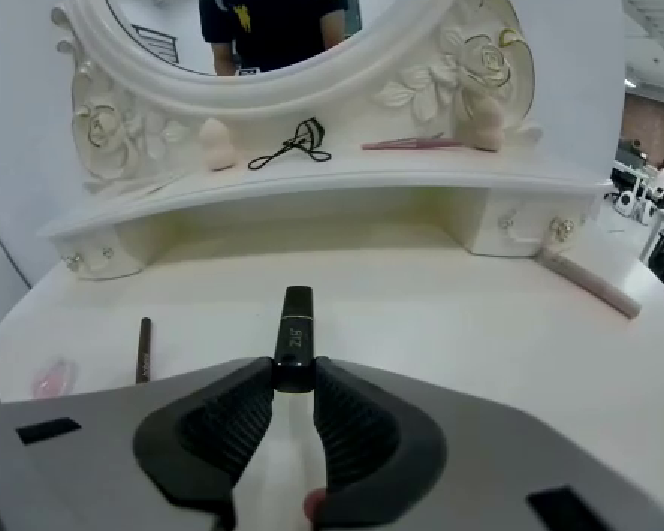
Please tell me the depth of the surface at <241, 96> as seen from the camera. Give it in cm. Just the number.

19.4

please estimate depth for the surface at <343, 88>
Give it in cm. Just the number.

20.2

Estimate the extra distance from the camera to the surface at <121, 292> compared with the surface at <169, 391>. Give it in cm. Just the number.

13.7

